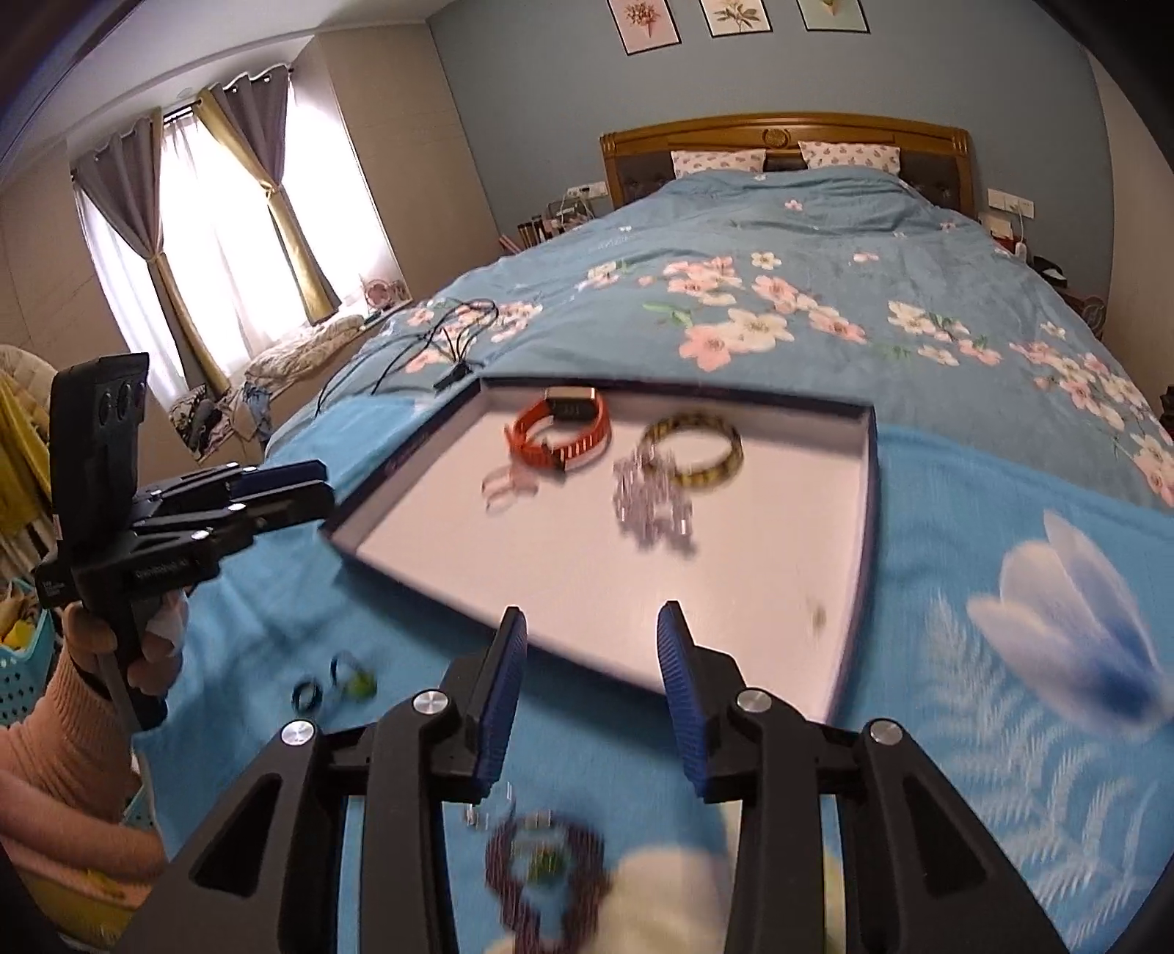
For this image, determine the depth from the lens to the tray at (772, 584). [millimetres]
~188 millimetres
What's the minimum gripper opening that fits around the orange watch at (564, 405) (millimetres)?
~67 millimetres
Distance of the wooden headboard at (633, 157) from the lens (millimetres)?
~1726 millimetres
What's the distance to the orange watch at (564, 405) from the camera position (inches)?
~12.1 inches
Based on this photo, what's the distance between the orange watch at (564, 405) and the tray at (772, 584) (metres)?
~0.188 metres
